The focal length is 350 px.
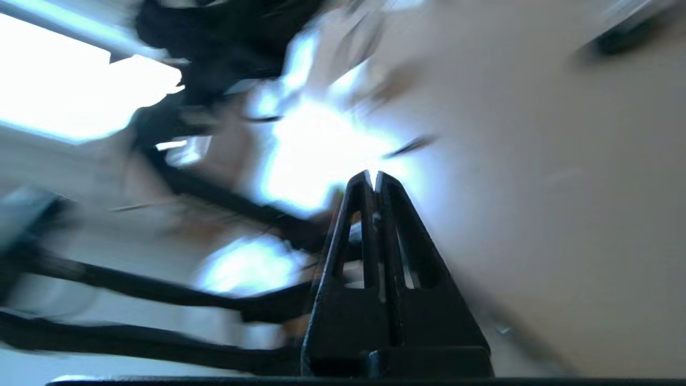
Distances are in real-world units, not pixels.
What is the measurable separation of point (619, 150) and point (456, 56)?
0.327m

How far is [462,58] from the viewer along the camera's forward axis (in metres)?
0.587

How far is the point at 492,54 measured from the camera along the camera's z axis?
533 mm

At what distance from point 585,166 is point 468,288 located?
20.6 cm

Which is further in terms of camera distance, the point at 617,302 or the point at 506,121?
the point at 506,121

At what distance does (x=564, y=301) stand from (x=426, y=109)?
1.282 ft

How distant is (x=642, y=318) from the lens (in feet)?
1.011

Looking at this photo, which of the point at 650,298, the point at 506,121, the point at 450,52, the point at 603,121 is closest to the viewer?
the point at 650,298

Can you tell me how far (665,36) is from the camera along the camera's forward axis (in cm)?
34.6

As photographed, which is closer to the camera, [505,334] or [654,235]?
[654,235]

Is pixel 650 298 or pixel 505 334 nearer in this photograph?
pixel 650 298

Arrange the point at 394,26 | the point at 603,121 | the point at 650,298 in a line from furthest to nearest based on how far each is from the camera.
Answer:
the point at 394,26 → the point at 603,121 → the point at 650,298

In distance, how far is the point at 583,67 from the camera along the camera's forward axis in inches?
16.11

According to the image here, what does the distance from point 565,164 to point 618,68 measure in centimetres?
11.5

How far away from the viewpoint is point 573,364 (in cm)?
34.3

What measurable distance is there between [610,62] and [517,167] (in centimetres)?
15.0

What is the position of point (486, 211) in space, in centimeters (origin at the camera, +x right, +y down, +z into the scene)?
(19.5, 2.3, 47.5)

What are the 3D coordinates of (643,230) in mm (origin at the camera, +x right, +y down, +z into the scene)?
(283, 34, 323)

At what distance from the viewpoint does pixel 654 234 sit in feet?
1.037

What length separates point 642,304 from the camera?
0.310 meters

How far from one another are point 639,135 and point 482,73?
251 millimetres

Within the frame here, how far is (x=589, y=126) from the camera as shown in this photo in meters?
0.387

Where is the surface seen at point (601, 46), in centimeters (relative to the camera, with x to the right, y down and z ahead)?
(28.8, -16.6, 38.2)
